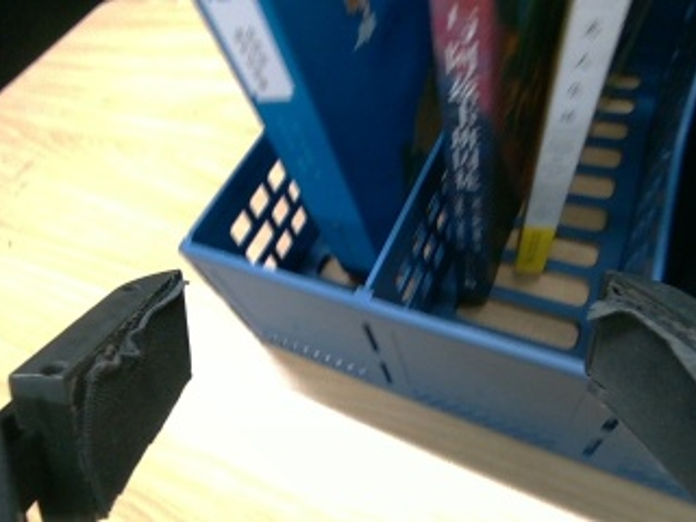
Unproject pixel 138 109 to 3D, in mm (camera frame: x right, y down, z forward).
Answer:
(-192, -138, 430)

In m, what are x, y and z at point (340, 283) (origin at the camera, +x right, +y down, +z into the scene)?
(-0.004, 0.013, 0.267)

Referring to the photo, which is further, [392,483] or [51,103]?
[51,103]

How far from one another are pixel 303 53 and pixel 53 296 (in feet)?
0.872

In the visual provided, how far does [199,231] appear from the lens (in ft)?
0.649

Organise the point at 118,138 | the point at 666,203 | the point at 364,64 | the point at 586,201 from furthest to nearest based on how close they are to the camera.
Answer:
the point at 118,138 > the point at 586,201 > the point at 364,64 > the point at 666,203

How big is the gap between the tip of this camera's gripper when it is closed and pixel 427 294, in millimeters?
119

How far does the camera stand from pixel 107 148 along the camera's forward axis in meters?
0.407

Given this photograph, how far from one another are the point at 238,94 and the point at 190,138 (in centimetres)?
5.8

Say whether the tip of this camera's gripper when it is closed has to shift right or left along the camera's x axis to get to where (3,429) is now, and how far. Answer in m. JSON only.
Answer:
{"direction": "left", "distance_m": 0.052}

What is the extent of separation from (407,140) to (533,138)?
60mm

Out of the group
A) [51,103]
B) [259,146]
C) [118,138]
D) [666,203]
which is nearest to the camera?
[666,203]

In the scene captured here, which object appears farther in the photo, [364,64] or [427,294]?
[427,294]

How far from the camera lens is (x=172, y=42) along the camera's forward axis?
0.487m

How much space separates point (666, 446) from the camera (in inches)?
2.86

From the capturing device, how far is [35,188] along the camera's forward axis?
0.399m

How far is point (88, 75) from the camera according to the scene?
0.494 meters

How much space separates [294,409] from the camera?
9.31 inches

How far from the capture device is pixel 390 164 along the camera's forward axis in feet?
0.746

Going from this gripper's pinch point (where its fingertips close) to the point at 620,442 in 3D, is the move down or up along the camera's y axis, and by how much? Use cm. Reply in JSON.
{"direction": "down", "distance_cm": 5.4}

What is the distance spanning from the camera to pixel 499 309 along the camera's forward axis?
239 millimetres

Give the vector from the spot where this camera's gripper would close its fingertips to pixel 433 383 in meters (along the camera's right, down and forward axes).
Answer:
(0.026, 0.043, 0.077)

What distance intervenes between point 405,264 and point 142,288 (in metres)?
0.121

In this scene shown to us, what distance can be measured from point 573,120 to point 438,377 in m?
0.103

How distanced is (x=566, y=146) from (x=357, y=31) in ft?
0.293

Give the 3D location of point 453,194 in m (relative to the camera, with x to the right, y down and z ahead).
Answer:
(0.040, -0.025, 0.181)
